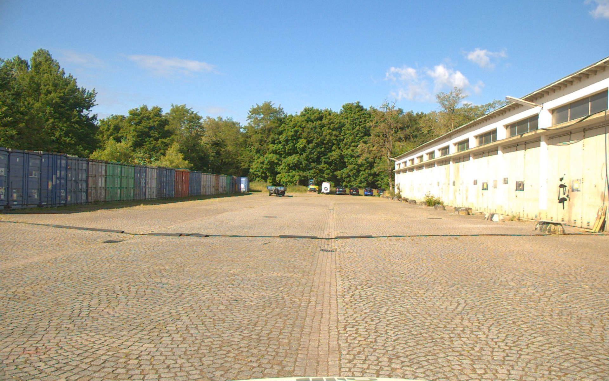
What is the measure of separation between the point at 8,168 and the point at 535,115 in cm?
2401

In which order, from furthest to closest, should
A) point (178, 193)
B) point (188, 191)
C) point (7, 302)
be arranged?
point (188, 191)
point (178, 193)
point (7, 302)

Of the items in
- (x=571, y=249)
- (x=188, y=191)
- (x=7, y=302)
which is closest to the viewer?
(x=7, y=302)

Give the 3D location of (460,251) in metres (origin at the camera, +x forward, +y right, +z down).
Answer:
(12.43, 3.67, 1.49)

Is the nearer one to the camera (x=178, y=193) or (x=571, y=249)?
(x=571, y=249)

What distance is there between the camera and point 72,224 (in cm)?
1813

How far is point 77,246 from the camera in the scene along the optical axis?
12868 millimetres

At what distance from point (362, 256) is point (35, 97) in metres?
61.6

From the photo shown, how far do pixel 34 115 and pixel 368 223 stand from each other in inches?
1764

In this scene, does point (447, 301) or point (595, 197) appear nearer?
point (447, 301)

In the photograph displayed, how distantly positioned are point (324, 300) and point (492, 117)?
85.2 feet

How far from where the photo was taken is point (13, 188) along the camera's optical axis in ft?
73.0

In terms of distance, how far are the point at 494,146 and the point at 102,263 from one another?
83.7 ft

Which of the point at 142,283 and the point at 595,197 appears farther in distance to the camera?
the point at 595,197

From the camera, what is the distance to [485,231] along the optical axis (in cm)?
1771

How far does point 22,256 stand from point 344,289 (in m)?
7.28

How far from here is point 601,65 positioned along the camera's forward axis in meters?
17.9

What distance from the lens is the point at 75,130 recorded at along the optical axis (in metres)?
67.2

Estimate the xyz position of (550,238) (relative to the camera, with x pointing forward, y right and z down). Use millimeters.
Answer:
(15352, 7216, 1452)

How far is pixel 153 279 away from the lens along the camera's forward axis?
8167 millimetres

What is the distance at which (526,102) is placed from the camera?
23.1 metres

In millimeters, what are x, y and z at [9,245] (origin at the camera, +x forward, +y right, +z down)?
(12546, -7363, 1357)

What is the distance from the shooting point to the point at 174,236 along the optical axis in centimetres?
1538
